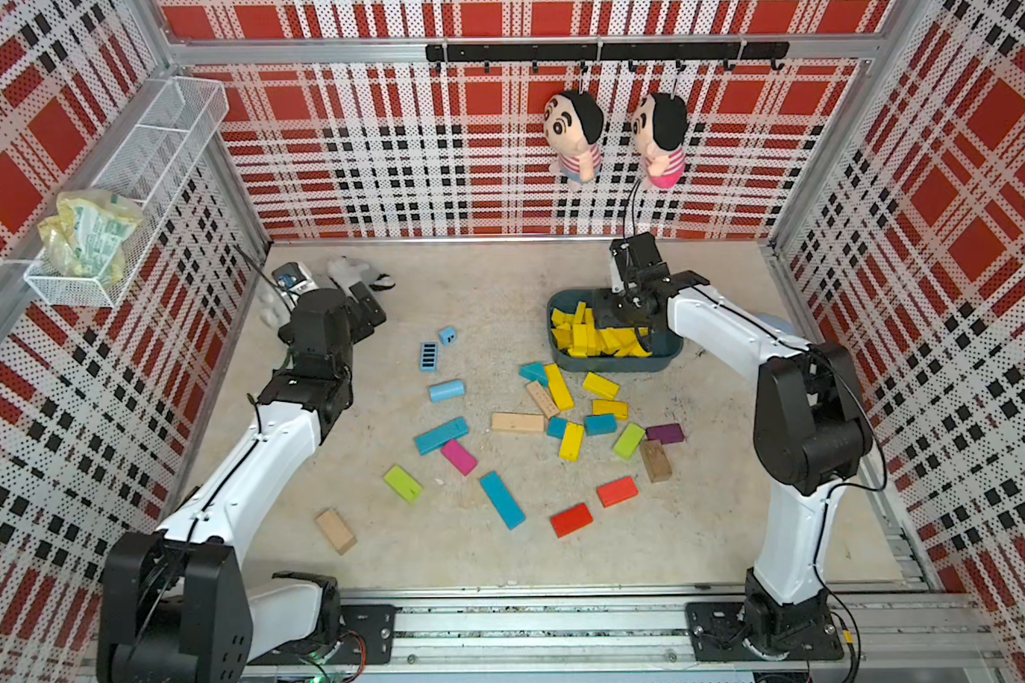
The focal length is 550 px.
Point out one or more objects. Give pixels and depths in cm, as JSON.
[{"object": "blue-shirt hanging plush doll", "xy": [573, 121], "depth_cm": 92.4}, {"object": "yellow-green packet in basket", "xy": [87, 233], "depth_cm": 63.7}, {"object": "black hook rail", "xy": [436, 54], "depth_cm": 89.7}]
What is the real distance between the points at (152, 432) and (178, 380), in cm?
10.4
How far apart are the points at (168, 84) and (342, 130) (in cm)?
29.2
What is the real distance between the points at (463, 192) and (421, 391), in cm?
45.3
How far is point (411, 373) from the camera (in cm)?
101.5
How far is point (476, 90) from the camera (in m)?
0.992
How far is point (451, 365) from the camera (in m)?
1.031
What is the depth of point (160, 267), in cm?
91.8
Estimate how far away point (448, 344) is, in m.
1.057
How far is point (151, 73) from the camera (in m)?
0.900
